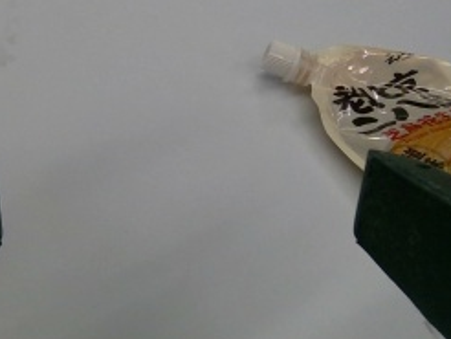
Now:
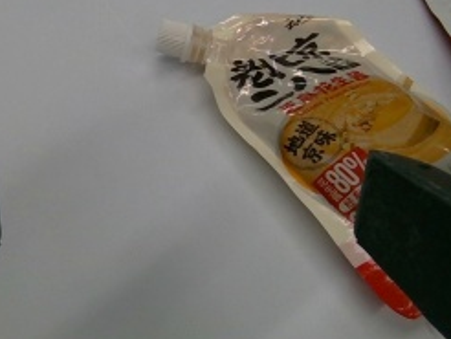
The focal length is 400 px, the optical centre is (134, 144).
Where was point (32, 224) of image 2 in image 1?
[144, 207]
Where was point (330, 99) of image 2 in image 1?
[436, 131]
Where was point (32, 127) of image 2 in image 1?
[141, 122]
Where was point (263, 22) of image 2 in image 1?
[366, 54]
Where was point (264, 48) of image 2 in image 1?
[362, 79]
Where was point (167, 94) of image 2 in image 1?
[269, 108]
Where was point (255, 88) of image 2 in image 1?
[356, 114]
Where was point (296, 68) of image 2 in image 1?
[396, 100]
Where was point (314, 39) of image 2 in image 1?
[413, 76]
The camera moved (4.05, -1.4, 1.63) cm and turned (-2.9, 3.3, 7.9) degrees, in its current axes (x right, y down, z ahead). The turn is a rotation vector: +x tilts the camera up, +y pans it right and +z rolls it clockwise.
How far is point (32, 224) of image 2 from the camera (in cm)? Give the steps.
Same point in image 1: (144, 207)
Lens distortion: small
With the camera's turn undone = (144, 207) rotated by (2.9, -3.3, -7.9) degrees = (128, 186)
Disparity in x = 128 − 32 = 96 px
Pixels from centre = 128 − 134 = -6 px
Depth = (focal length × move right − pixels from centre × move ahead) / disparity = (400 × 4.05 − (-6) × 1.63) / 96 = (1620 − (-9.78)) / 96 = 1629.78 / 96 = 17.0 cm
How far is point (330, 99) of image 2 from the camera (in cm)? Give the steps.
Same point in image 1: (436, 131)
Lens distortion: small
With the camera's turn undone = (436, 131) rotated by (2.9, -3.3, -7.9) degrees = (397, 73)
Disparity in x = 397 − 330 = 67 px
Pixels from centre = 397 − 134 = 263 px
Depth = (focal length × move right − pixels from centre × move ahead) / disparity = (400 × 4.05 − 263 × 1.63) / 67 = (1620 − 428.69) / 67 = 1191.31 / 67 = 17.8 cm
